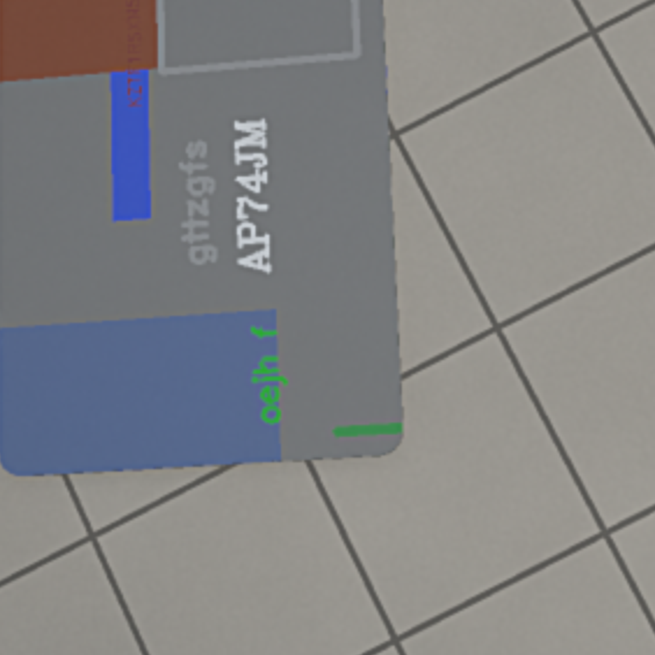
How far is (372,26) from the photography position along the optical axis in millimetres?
176

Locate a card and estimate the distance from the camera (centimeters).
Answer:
[193,163], 17.6 centimeters

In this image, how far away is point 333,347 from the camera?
0.168m

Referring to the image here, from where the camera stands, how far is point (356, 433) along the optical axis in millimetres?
165

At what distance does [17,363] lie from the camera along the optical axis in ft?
0.573

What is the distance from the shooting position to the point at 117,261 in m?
0.175
